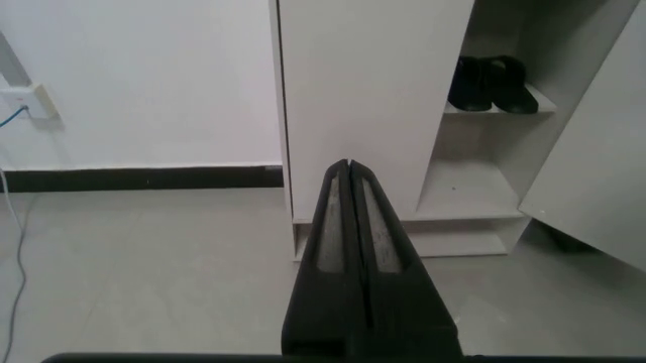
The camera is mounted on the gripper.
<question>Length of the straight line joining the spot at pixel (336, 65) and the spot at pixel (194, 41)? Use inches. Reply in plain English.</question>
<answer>About 16.7 in.</answer>
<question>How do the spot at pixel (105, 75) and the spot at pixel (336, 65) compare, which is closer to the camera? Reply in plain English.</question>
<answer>That's the spot at pixel (336, 65).</answer>
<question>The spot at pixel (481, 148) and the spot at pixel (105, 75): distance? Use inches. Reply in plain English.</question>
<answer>About 38.3 in.</answer>
